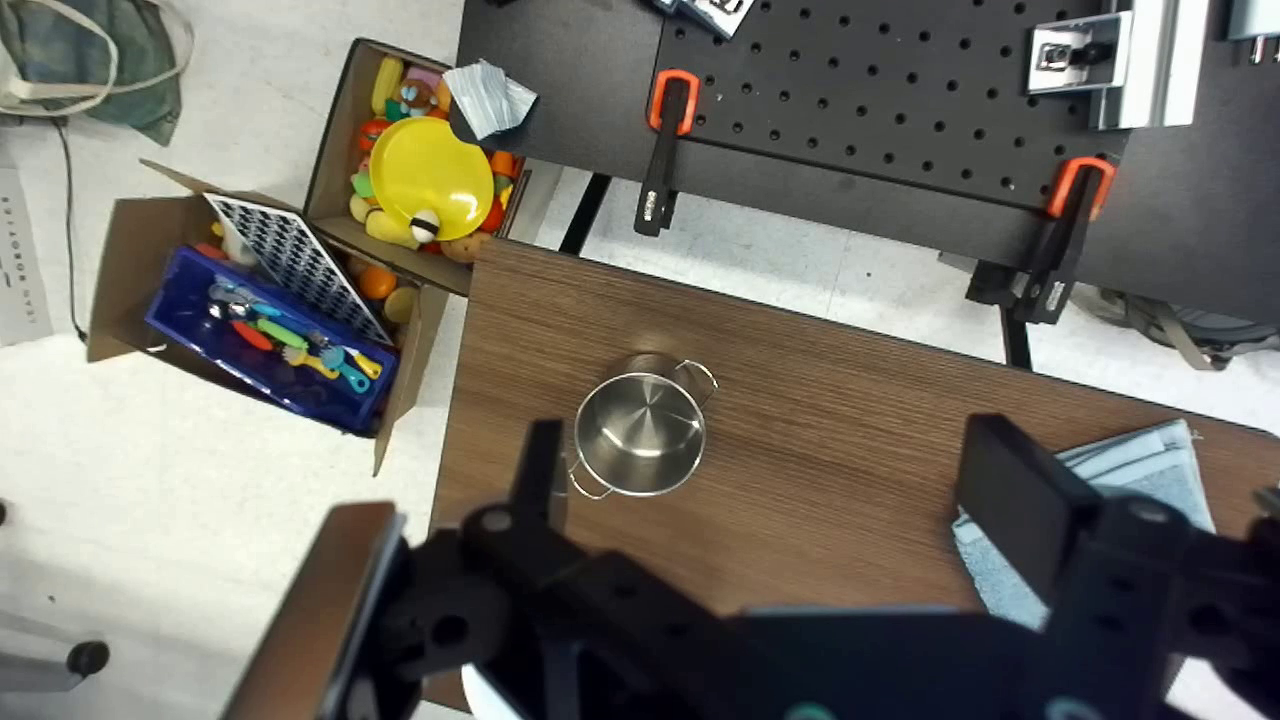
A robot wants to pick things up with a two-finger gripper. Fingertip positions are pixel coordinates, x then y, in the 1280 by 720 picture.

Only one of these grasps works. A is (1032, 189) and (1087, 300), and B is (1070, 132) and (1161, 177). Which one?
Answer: A

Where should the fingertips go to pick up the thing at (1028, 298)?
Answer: [[1034, 227], [1089, 246]]

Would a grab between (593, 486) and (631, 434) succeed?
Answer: Yes

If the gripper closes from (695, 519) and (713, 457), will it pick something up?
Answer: No

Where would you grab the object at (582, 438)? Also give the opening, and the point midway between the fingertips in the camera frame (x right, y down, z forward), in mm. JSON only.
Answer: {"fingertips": [[620, 501], [638, 440]], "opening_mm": 56, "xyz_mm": [-12, 87, 592]}

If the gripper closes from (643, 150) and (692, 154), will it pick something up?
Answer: Yes

